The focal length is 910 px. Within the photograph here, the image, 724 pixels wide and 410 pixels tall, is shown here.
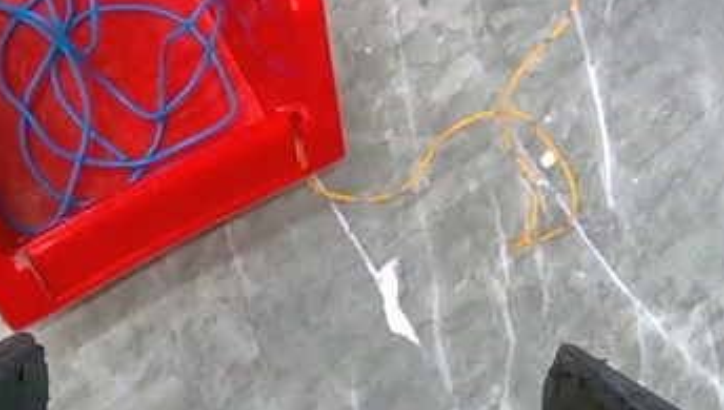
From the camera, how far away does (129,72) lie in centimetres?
31.5

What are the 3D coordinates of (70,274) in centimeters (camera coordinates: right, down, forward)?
(-8.7, 2.1, 26.7)

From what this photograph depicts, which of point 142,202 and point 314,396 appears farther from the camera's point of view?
point 314,396

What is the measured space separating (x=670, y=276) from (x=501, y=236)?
7.4 cm

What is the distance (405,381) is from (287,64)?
126 millimetres

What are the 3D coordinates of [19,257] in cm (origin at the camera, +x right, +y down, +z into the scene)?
(-9.8, 1.5, 25.5)

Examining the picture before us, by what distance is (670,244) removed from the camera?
36.8 cm

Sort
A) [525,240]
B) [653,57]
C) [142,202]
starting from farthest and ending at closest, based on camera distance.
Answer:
[653,57]
[525,240]
[142,202]

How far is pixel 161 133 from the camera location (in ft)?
1.033

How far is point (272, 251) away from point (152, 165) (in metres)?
0.052

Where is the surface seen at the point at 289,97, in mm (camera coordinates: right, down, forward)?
(-23, -34, 292)

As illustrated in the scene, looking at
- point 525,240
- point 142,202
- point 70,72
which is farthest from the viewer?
point 525,240

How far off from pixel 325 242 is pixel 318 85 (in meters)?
0.072

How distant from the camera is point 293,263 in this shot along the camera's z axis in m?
0.325

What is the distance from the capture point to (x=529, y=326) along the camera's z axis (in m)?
0.346

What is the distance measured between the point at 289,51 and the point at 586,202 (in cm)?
14.7

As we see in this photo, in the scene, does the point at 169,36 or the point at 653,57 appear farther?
the point at 653,57

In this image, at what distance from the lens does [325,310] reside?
0.326 meters

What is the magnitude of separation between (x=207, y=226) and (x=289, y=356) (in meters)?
0.054

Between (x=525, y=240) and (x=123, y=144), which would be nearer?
(x=123, y=144)

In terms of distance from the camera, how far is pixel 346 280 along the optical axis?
33.0 centimetres

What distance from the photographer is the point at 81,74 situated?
0.297 metres

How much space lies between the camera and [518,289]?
347mm
